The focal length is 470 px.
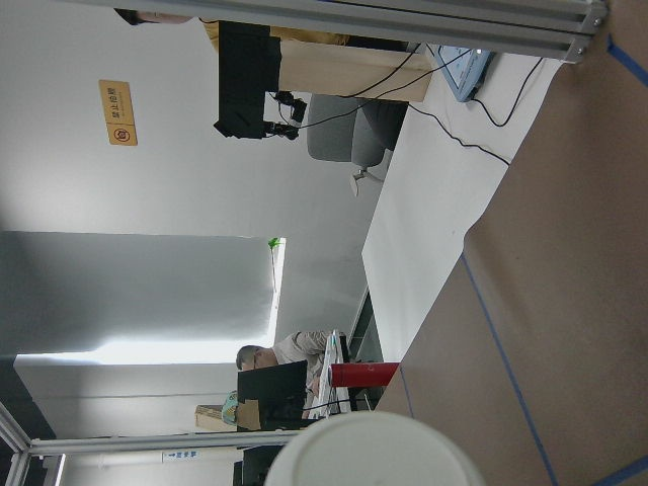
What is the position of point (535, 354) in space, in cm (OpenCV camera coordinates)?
(27.5, 14.9, 61.4)

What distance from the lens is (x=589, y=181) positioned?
525mm

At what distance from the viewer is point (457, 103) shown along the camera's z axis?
3.526 feet

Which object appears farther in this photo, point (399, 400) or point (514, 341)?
point (399, 400)

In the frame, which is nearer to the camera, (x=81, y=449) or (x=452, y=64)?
(x=452, y=64)

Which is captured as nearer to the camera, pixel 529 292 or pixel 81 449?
pixel 529 292

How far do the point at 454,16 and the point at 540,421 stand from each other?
50.0 centimetres

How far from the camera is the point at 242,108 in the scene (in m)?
1.24

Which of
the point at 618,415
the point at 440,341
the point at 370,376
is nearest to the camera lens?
the point at 618,415

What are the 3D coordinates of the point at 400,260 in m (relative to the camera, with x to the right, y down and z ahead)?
(0.228, 0.058, 1.417)

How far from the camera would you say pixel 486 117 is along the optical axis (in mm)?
948

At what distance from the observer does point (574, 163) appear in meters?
0.55

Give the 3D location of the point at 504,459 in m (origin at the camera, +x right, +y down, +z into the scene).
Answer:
(0.260, 0.315, 0.676)

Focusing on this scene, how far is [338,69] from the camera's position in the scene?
1194 mm

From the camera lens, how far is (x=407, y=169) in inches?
54.20

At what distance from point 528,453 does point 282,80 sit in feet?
3.21

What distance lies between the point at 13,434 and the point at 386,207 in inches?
48.34

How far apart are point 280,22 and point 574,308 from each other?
0.45m

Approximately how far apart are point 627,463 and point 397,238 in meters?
1.01

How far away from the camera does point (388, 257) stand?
152.4 centimetres

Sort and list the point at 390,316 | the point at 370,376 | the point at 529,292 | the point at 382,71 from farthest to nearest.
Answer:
the point at 390,316, the point at 370,376, the point at 382,71, the point at 529,292

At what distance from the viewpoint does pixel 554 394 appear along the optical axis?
1.885 ft

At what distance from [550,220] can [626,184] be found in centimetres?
12.1
